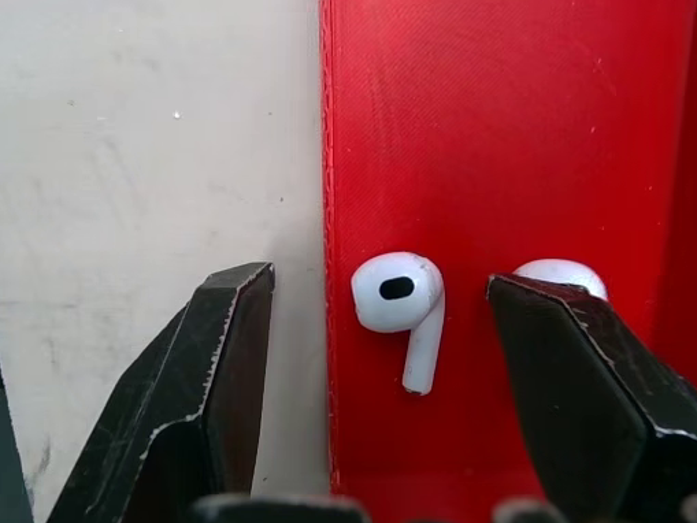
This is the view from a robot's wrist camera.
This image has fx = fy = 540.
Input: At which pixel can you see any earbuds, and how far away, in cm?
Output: x=399, y=308, 10.1 centimetres
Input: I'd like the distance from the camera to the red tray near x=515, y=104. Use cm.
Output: 10.4 centimetres
